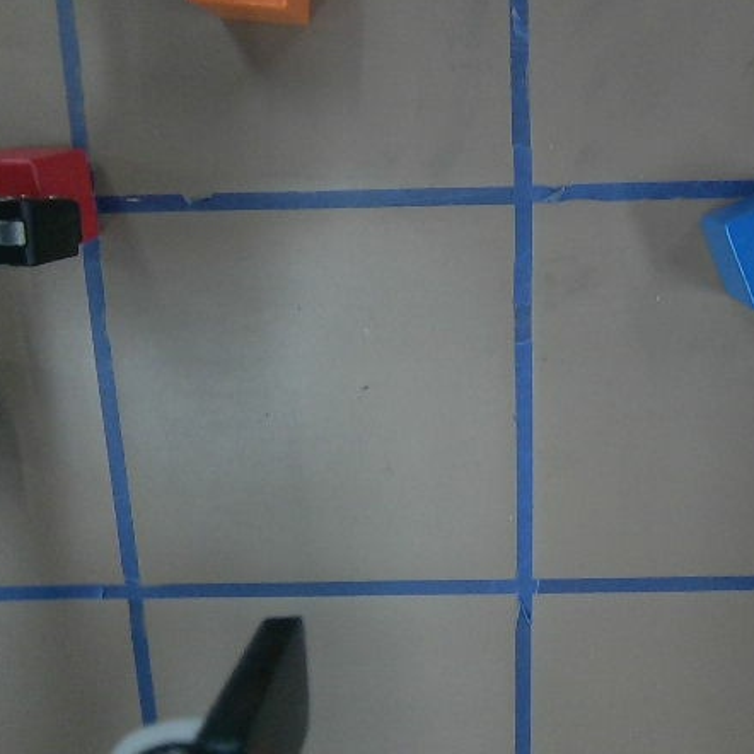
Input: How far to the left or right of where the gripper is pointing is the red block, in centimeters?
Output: left by 24.4 cm
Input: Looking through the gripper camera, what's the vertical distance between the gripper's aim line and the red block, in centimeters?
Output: up by 11.6 cm
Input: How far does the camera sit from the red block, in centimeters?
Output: about 39.1 cm
